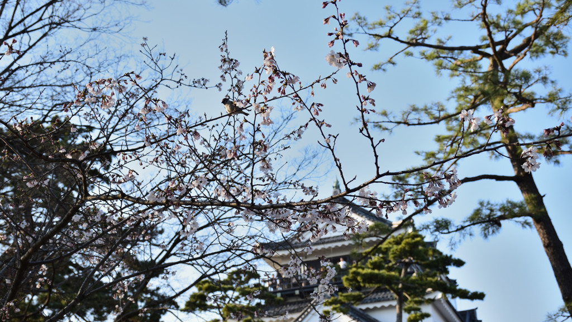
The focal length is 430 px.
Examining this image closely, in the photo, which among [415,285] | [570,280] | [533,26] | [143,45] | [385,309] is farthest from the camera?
[385,309]

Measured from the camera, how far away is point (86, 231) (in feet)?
15.0

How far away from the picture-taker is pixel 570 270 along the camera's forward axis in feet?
24.1

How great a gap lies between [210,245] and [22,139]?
1.81m

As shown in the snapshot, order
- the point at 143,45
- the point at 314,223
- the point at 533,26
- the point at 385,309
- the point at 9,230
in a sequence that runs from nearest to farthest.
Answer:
1. the point at 314,223
2. the point at 143,45
3. the point at 9,230
4. the point at 533,26
5. the point at 385,309

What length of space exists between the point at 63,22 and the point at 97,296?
5.14m

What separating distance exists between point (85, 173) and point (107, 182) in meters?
1.69

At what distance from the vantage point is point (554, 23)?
797cm

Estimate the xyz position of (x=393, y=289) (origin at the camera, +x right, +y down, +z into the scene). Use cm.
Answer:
(263, 314, 1061)

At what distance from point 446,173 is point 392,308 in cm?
1057

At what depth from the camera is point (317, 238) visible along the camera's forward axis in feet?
11.8

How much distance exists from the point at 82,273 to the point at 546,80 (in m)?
8.53

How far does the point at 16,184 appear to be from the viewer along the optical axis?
6301 millimetres

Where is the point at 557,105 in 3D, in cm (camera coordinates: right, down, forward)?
(473, -97, 757)

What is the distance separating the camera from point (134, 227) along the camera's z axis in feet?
13.3

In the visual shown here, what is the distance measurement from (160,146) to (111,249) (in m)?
1.01

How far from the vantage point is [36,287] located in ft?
22.1

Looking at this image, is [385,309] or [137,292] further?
[385,309]

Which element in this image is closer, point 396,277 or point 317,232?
point 317,232

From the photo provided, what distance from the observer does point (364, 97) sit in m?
2.80

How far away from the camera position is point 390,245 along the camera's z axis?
11.2 metres

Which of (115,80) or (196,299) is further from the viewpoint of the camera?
(196,299)

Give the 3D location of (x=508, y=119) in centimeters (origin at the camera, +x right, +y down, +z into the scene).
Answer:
(128, -24, 251)
